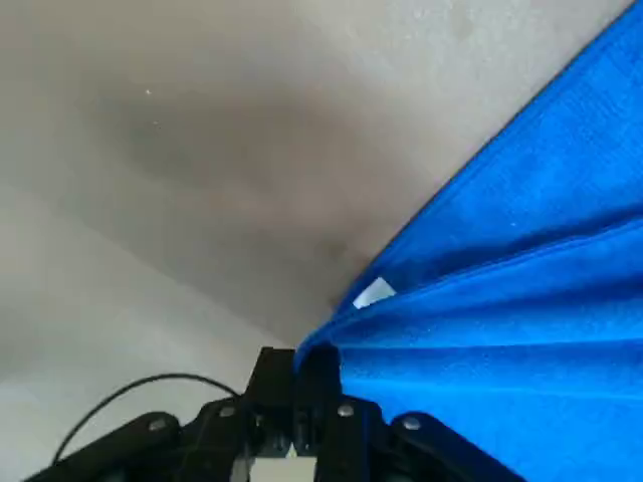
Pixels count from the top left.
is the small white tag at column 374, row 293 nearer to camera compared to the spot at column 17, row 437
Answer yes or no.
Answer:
Yes
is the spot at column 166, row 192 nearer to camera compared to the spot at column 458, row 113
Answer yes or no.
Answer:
No
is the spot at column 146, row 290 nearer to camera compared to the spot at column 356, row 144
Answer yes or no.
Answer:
No
